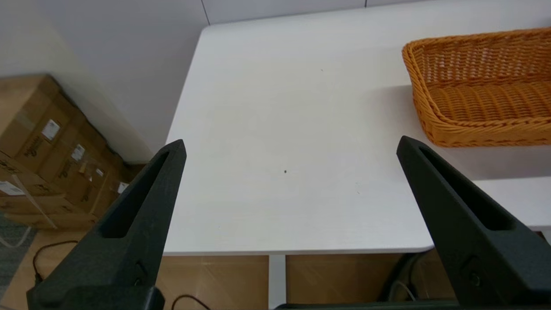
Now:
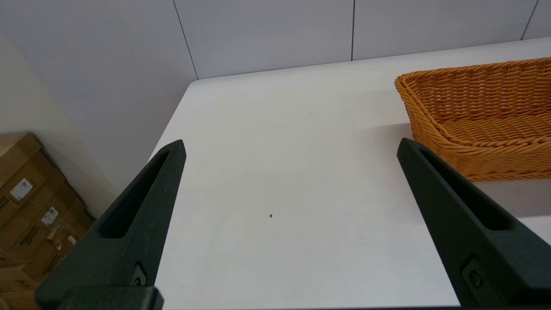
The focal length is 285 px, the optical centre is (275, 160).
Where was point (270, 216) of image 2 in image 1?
[284, 171]
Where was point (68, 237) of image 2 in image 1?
[96, 170]
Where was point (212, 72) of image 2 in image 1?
[223, 17]
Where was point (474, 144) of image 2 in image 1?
[459, 124]
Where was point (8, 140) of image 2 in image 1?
[29, 82]
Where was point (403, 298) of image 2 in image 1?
[384, 240]
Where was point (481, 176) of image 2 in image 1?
[464, 143]
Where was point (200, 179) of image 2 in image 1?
[222, 135]
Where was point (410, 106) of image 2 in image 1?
[412, 79]
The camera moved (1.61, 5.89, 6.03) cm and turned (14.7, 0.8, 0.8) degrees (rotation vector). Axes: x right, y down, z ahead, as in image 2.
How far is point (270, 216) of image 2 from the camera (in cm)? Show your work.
Same point in image 1: (284, 171)
Lens distortion: small
Without the rotation = (284, 171) rotated by (-14.7, -0.8, -0.8) degrees = (281, 247)
Shift in y = 247 - 216 = 31 px
Pixels from centre = 247 - 160 = 87 px
Depth = (focal length × move down - pixels from centre × move ahead) / shift = (285 × 5.89 - 87 × 6.03) / 31 = (1678.65 - 524.61) / 31 = 1154.04 / 31 = 37.2 cm
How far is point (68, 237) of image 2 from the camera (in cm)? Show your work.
Same point in image 1: (96, 170)
Lens distortion: small
Without the rotation = (96, 170) rotated by (-14.7, -0.8, -0.8) degrees = (83, 249)
Shift in x = 83 - 68 = 15 px
Pixels from centre = 83 - 275 = -192 px
Depth = (focal length × move right - pixels from centre × move ahead) / shift = (285 × 1.61 - (-192) × 6.03) / 15 = (458.85 - (-1157.76)) / 15 = 1616.61 / 15 = 107.8 cm
